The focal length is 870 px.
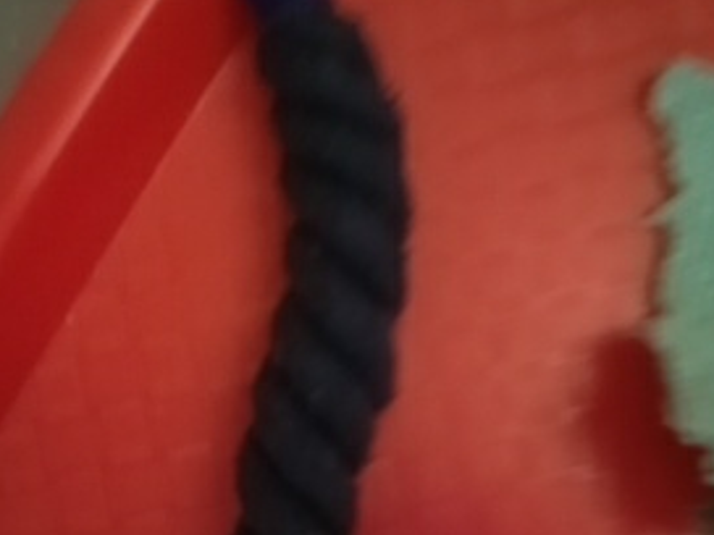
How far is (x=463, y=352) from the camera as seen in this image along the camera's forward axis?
121mm

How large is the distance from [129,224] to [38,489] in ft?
0.132

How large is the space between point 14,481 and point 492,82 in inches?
3.51

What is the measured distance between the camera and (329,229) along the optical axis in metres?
0.116

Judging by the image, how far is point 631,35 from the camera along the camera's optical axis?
129 mm

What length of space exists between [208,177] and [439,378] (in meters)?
0.044

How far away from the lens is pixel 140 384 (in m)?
0.121

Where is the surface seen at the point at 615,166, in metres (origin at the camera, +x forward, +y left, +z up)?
(0.126, -0.037, 0.014)

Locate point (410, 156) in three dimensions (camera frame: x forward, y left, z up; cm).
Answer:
(12.7, -0.8, 1.6)

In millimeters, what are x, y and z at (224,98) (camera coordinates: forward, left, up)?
(129, 19, 24)

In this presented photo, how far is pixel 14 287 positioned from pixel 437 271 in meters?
0.058

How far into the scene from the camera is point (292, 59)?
120mm

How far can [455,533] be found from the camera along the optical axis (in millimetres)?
117

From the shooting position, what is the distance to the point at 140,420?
0.120m

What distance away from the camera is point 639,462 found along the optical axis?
4.65 inches

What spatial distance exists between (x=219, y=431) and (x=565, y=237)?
0.183 ft

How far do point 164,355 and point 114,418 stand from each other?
0.038 ft

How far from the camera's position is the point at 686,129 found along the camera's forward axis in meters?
0.125
